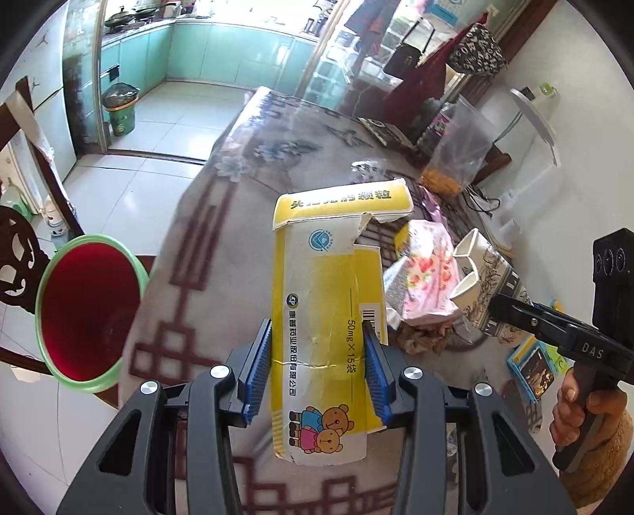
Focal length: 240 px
the surface at [445, 409] depth estimate: 6.0 cm
spatial distance the surface at [222, 94] to the surface at [235, 421]: 258.2 cm
the surface at [459, 335] depth (from camera): 31.4 cm
closest to lens, the surface at [297, 76] or the surface at [235, 421]: The surface at [235, 421]
